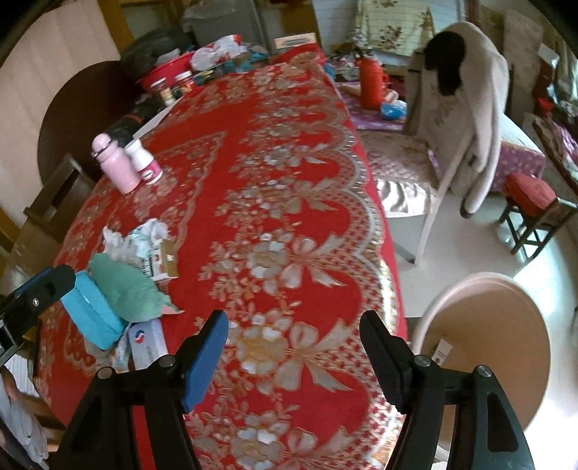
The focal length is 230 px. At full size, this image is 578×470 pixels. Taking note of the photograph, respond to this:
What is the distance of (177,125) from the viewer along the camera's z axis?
682 millimetres

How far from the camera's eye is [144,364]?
19.0cm

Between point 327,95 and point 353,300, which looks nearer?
point 353,300

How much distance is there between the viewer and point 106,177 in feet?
2.00

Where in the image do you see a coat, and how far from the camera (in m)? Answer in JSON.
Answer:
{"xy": [464, 113], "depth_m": 0.421}

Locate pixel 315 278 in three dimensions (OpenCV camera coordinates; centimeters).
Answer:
(2.7, 4.6, 23.9)

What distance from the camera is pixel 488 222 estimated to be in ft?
3.37

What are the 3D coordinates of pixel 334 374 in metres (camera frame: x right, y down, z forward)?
(0.040, 0.123, 0.175)

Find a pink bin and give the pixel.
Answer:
(487, 344)

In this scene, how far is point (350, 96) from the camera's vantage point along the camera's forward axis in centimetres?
129.0

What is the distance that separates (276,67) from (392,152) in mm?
526

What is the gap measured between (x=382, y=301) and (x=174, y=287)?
24.8 centimetres

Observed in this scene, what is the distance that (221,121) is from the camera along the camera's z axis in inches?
22.64

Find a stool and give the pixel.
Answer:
(531, 206)

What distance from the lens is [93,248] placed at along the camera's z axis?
378 mm

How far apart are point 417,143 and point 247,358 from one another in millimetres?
987

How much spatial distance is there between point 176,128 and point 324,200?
64.3 centimetres

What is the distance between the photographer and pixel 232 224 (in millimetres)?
310

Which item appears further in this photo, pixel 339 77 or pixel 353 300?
pixel 339 77
